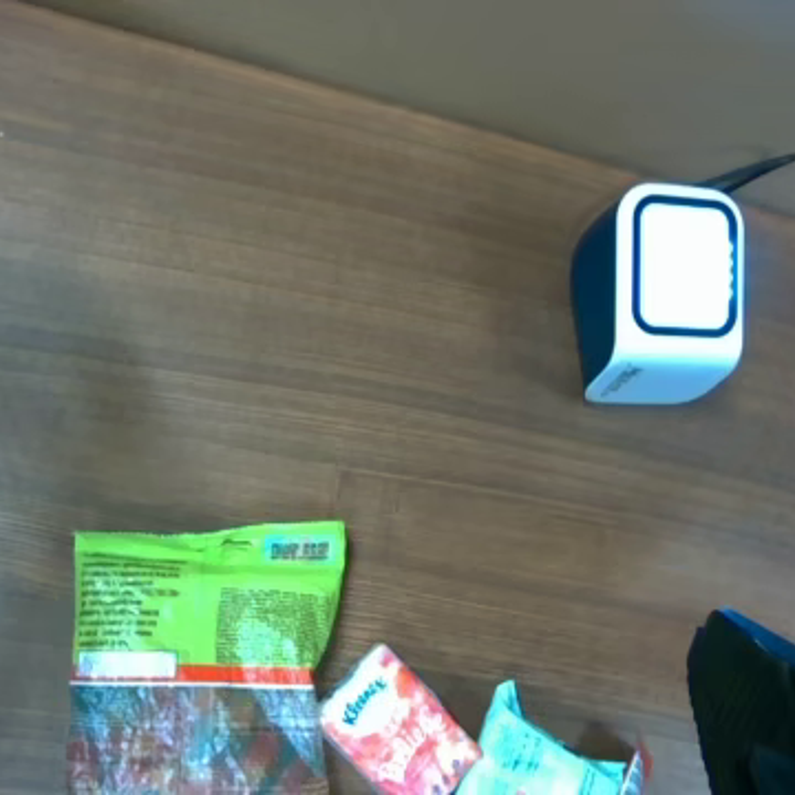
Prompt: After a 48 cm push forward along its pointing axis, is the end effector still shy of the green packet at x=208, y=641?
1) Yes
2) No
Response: 2

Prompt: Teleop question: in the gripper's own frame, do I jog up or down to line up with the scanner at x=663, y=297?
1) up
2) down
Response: 2

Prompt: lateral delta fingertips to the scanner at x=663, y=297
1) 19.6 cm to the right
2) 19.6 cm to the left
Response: 1

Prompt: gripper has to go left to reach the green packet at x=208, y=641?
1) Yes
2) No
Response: 1

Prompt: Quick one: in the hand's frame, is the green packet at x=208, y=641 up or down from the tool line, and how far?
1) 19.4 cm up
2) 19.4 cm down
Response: 2

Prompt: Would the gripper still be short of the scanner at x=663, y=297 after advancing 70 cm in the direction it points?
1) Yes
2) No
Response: 2

